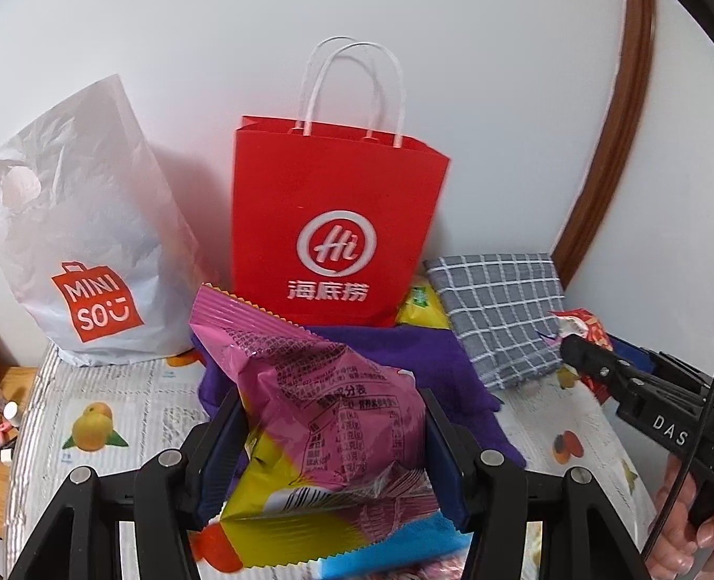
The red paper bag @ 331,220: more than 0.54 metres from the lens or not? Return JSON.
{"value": false}

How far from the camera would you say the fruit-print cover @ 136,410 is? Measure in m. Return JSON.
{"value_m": 0.283}

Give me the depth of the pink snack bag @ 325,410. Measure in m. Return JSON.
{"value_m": 0.084}

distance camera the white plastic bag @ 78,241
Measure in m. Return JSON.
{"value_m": 0.204}

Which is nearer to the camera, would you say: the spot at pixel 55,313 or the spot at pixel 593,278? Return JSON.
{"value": "spot at pixel 55,313"}

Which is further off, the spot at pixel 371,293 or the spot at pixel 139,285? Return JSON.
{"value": "spot at pixel 371,293"}

